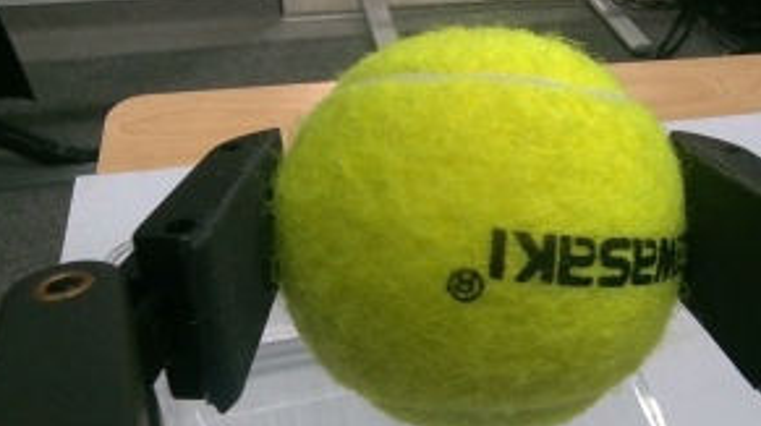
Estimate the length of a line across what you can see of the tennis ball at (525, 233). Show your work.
True size ≈ 6.6 cm
Opposite edges: (278, 233), (681, 233)
Size in pixels = 681 - 278 = 403 px
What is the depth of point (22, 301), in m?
0.068
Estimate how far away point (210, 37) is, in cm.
155.0
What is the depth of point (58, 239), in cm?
106.7
